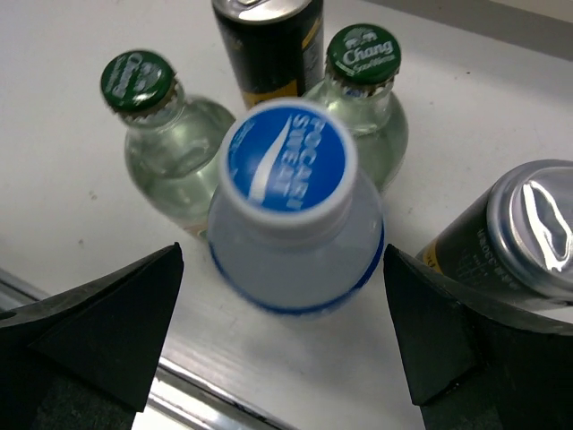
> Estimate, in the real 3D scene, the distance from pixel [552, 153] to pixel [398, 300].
25.7 centimeters
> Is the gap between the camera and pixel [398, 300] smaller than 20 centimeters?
Yep
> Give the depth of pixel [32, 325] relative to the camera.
6.9 centimeters
